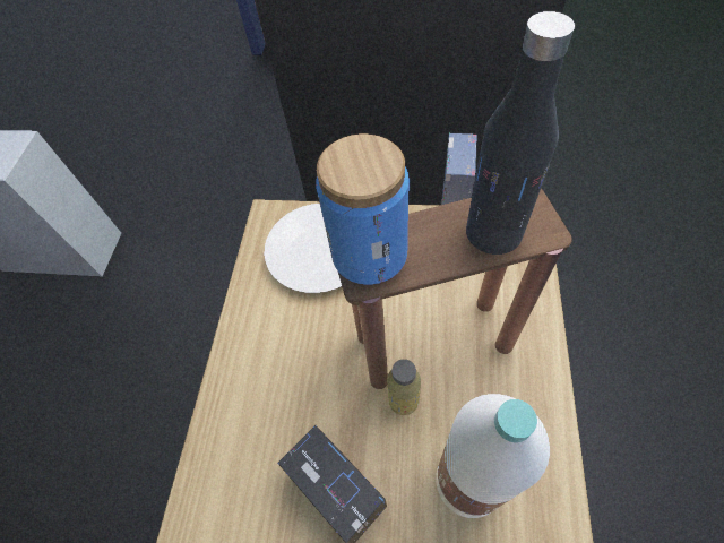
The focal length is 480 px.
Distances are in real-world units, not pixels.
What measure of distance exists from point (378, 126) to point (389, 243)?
777 mm

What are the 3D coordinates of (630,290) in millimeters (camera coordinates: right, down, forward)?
(898, 62, 1601)

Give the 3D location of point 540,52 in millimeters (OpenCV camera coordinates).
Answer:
(120, -147, 323)

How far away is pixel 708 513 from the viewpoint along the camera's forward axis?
4.093 ft

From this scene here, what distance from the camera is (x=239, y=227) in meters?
1.858

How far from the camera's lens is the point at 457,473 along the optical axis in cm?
45.4

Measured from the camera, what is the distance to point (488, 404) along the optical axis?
16.81 inches

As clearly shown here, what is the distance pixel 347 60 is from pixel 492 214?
2.268 feet

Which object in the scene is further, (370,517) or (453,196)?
(453,196)

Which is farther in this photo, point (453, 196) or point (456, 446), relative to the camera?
point (453, 196)

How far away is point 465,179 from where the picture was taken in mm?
693

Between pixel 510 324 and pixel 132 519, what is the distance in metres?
1.250

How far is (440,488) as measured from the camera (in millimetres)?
597

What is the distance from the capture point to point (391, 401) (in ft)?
2.147

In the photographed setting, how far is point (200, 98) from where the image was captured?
229.2cm

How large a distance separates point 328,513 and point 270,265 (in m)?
0.408

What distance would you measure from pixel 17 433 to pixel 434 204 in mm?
1459

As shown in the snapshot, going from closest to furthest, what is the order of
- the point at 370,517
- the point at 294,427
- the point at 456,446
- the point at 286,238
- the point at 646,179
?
the point at 456,446
the point at 370,517
the point at 294,427
the point at 286,238
the point at 646,179

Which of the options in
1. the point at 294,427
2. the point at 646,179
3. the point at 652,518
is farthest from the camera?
the point at 646,179

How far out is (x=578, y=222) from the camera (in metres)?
1.761

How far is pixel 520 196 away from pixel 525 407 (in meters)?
0.180

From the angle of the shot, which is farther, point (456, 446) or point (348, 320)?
point (348, 320)

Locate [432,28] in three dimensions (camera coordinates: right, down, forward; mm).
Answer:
(136, -468, 925)
